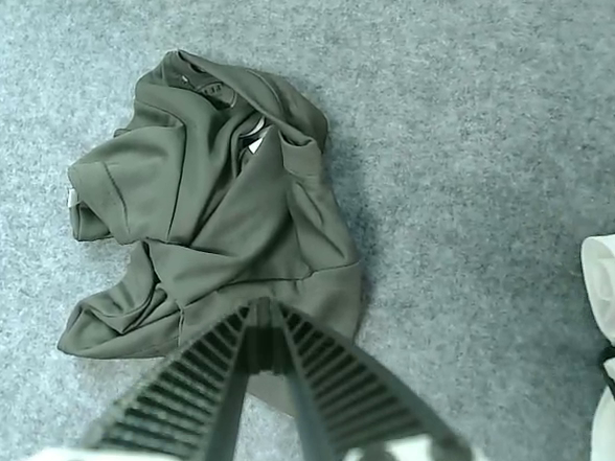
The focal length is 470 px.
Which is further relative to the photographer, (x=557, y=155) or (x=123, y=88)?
(x=123, y=88)

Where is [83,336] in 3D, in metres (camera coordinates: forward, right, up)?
(0.305, -0.146, -0.069)

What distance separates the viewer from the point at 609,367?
0.217 m

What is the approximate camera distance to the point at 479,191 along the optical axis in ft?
0.987

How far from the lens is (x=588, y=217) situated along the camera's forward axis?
289mm

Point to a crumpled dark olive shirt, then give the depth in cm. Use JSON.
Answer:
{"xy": [218, 200], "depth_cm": 28.8}

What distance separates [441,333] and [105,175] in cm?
23.5

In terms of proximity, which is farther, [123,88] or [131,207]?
[123,88]

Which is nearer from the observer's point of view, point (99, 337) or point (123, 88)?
point (99, 337)

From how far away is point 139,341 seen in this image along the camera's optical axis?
0.296 meters

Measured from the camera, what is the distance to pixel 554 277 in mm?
286

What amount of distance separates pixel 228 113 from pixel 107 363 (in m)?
0.187

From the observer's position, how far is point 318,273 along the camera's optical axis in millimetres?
275

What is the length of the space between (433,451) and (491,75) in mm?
291

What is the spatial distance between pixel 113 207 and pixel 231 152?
87 millimetres

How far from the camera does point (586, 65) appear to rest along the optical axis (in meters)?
0.306

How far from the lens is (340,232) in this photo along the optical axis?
0.865 feet

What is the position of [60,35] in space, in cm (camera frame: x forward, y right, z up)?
(36.6, -19.3, 15.2)
